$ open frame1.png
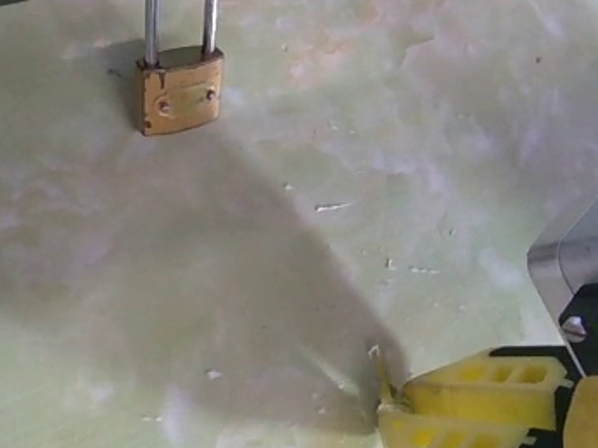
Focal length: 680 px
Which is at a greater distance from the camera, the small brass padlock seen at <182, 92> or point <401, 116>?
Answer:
Point <401, 116>
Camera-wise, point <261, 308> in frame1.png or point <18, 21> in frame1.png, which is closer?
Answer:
Point <18, 21> in frame1.png
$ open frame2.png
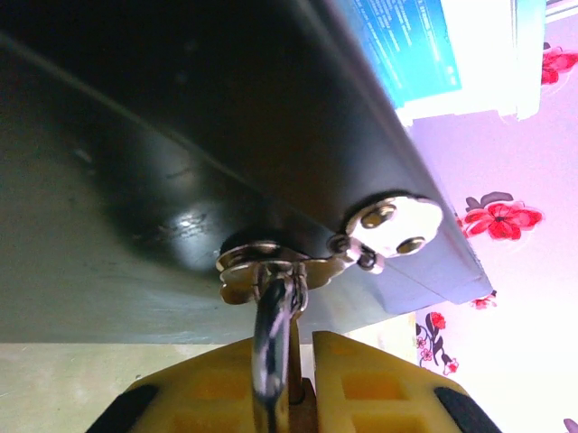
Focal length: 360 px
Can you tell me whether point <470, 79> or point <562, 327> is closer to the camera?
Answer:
Point <470, 79>
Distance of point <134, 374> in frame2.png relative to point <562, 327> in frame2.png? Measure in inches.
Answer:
24.6 inches
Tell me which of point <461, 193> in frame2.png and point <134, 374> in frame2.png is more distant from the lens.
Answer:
Point <461, 193> in frame2.png
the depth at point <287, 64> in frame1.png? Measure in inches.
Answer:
10.5 inches
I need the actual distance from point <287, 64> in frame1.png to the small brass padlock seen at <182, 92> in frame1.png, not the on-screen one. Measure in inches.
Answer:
2.5 inches
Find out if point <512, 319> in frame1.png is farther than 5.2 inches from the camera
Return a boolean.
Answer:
True
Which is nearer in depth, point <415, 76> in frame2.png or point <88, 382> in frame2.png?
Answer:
Point <88, 382> in frame2.png
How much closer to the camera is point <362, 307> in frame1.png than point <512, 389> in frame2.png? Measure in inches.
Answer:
11.1 inches
